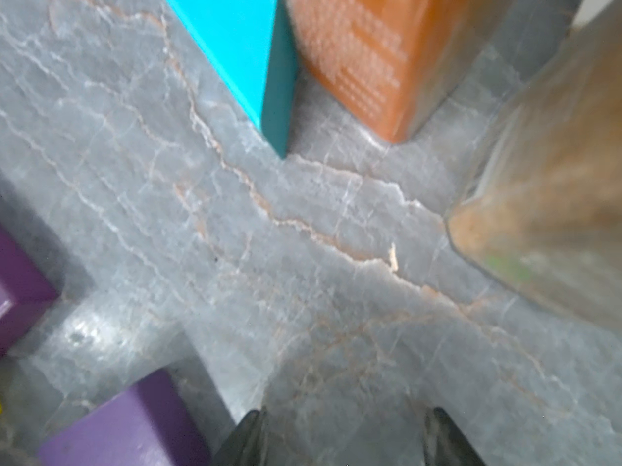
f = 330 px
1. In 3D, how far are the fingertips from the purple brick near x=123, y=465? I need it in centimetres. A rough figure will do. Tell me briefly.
About 6 cm.
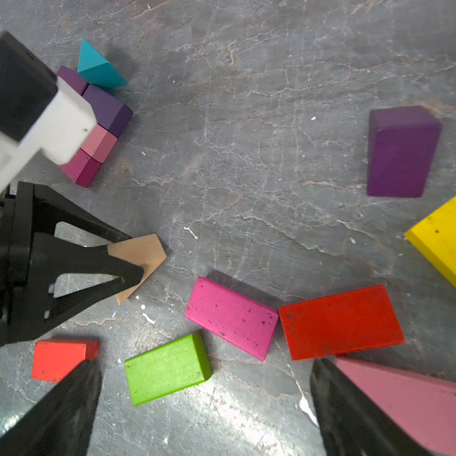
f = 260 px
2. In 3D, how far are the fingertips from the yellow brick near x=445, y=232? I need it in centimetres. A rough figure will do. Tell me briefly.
About 14 cm.
